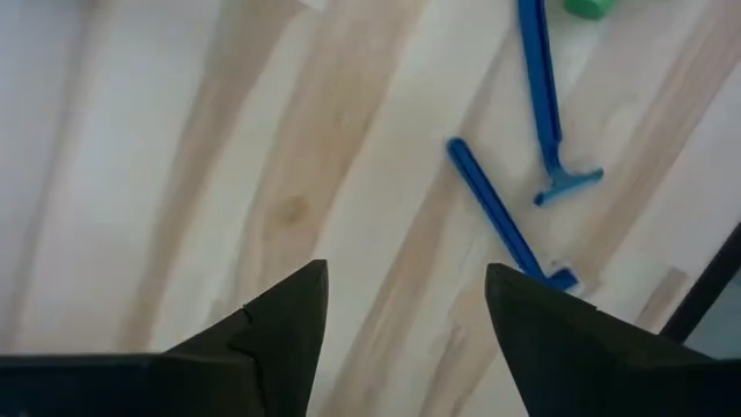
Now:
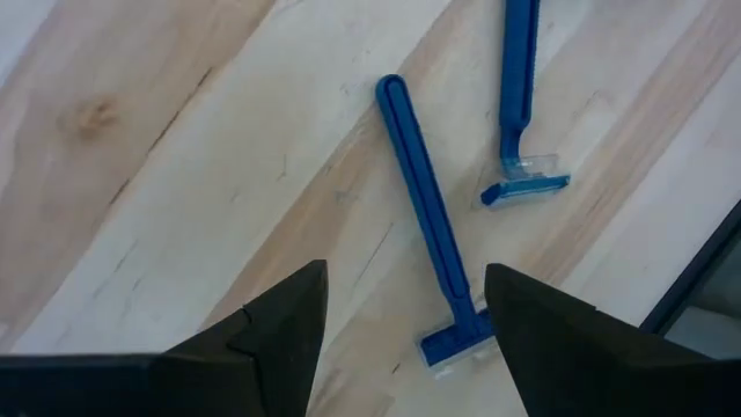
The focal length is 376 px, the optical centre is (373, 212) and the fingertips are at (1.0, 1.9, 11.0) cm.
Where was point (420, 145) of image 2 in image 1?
[482, 177]
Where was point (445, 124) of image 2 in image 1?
[499, 154]
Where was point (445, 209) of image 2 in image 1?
[508, 213]
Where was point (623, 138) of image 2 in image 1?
[653, 124]
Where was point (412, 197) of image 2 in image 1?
[484, 210]
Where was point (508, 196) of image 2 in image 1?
[554, 196]
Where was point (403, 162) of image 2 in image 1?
[473, 189]
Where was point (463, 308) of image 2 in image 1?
[536, 278]
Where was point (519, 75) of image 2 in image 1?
[545, 110]
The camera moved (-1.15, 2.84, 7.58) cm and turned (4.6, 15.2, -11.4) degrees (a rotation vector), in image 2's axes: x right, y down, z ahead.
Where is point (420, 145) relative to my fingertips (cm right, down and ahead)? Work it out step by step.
Match in image 1: (482, 177)
Lens distortion: small
With the camera's turn undone = (482, 177) rotated by (-4.6, -15.2, 11.4) degrees = (381, 220)
Parallax in y = 220 - 145 = 75 px
Pixels from centre = 220 - 212 = 8 px
Depth = (focal length * move down - pixels from centre * move ahead) / parallax = (376 * 2.84 - 8 * 7.58) / 75 = (1067.84 - 60.64) / 75 = 1007.2 / 75 = 13.4 cm
Right of the camera = (x - centre x) * depth / focal length = (420 - 373) * 13.4 / 376 = 1.7 cm
Down from the camera = (y - centre y) * depth / focal length = (145 - 212) * 13.4 / 376 = -2.4 cm
Offset = (right, down, depth) - fingertips = (1.7, -2.4, 13.4) - (1.0, 1.9, 11.0) = (0.7, -4.3, 2.4) cm
Would the fingertips close on that exact spot? no
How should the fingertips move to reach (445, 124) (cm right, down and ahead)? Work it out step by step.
Match in image 1: (499, 154)
Lens distortion: small
With the camera's turn undone = (499, 154) rotated by (-4.6, -15.2, 11.4) degrees = (400, 202)
Parallax in y = 202 - 124 = 78 px
Pixels from centre = 202 - 212 = -10 px
Depth = (focal length * move down - pixels from centre * move ahead) / parallax = (376 * 2.84 - (-10) * 7.58) / 78 = (1067.84 - (-75.8)) / 78 = 1143.64 / 78 = 14.7 cm
Right of the camera = (x - centre x) * depth / focal length = (445 - 373) * 14.7 / 376 = 2.8 cm
Down from the camera = (y - centre y) * depth / focal length = (124 - 212) * 14.7 / 376 = -3.4 cm
Offset = (right, down, depth) - fingertips = (2.8, -3.4, 14.7) - (1.0, 1.9, 11.0) = (1.8, -5.3, 3.7) cm
Would the fingertips close on that exact spot? no
